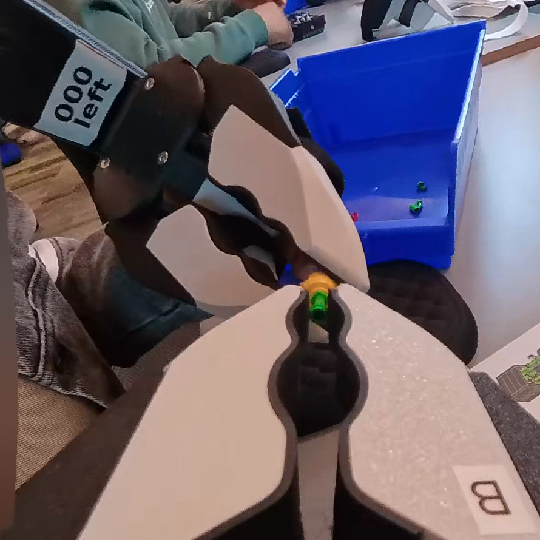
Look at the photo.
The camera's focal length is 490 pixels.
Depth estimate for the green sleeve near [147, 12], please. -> 103.5 cm.
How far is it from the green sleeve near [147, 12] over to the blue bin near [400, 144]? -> 68.8 cm.
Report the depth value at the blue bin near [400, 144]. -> 56.9 cm.
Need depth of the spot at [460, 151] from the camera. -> 33.6 cm.
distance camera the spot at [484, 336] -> 30.5 cm.
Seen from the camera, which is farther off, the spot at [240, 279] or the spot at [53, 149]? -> The spot at [53, 149].
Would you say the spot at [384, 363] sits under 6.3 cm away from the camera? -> No.
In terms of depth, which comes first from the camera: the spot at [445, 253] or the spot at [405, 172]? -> The spot at [445, 253].
